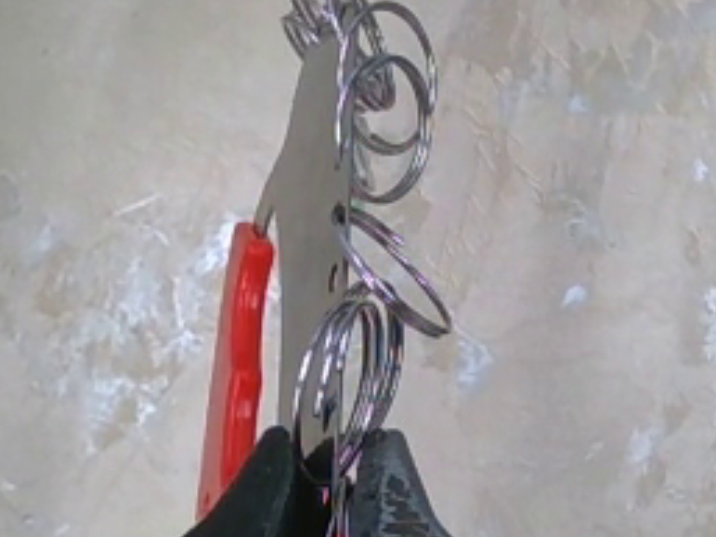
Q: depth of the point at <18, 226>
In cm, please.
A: about 42.2 centimetres
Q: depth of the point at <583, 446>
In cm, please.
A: about 39.7 centimetres
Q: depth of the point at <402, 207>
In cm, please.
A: about 41.9 centimetres
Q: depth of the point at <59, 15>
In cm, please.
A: about 44.1 centimetres
